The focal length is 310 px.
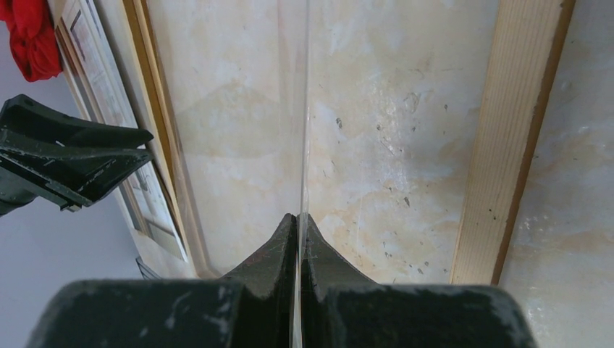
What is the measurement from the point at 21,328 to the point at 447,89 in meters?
0.948

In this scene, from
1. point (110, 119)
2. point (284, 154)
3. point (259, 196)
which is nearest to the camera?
point (284, 154)

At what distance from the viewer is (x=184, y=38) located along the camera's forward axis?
0.262 meters

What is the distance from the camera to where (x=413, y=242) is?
0.555ft

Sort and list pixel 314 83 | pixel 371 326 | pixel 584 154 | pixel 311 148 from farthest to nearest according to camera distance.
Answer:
1. pixel 311 148
2. pixel 314 83
3. pixel 584 154
4. pixel 371 326

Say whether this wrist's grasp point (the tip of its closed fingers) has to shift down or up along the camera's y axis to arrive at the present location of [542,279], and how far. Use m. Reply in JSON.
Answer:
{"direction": "down", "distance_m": 0.023}

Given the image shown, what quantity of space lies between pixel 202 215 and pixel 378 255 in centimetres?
24.9

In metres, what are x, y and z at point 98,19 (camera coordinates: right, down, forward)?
(-0.253, -0.190, 0.376)

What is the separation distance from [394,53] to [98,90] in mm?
514

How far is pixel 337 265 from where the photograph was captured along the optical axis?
86mm

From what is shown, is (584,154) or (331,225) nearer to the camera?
(584,154)

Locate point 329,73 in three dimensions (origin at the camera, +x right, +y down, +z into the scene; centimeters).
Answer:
(1.2, -5.6, 17.0)

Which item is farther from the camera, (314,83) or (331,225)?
(331,225)

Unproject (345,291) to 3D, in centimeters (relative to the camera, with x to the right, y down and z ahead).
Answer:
(0.4, 1.2, 3.3)

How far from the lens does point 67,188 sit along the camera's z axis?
0.308 metres

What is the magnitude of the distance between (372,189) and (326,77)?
6.7 cm

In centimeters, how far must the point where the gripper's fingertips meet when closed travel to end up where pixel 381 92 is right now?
7.3

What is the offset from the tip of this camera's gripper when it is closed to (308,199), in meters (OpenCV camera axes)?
(0.005, -0.004, 0.071)

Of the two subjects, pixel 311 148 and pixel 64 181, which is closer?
pixel 311 148

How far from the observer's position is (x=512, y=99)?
0.115 metres

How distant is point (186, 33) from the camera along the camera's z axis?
25.7cm

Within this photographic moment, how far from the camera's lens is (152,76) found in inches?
12.79

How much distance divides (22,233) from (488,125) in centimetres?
88.9

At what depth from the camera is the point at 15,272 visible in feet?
2.185

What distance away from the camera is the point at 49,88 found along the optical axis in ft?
2.254

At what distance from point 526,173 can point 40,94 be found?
89.1cm

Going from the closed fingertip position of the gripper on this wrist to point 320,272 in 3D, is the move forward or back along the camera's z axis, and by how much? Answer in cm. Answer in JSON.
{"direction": "back", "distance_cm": 6.9}
